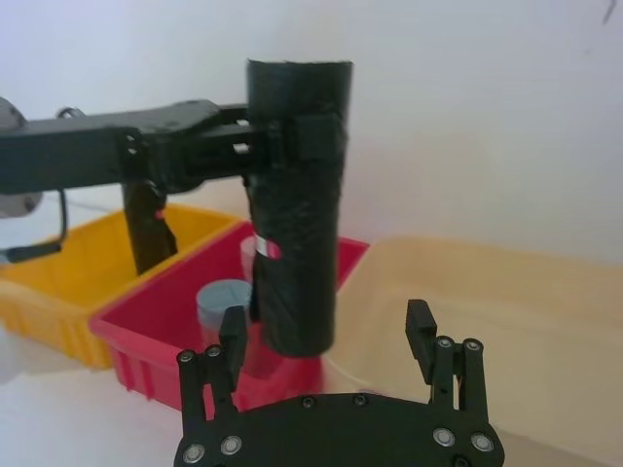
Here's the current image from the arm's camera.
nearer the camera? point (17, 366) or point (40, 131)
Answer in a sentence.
Point (40, 131) is nearer.
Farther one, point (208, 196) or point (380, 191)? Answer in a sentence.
That's point (208, 196).
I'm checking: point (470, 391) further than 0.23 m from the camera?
no
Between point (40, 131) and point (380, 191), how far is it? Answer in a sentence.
They're about 0.393 m apart.
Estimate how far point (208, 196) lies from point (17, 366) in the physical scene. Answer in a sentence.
That's roughly 0.329 m.
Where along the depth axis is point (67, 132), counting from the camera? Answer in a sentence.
I'd say 0.151 m.
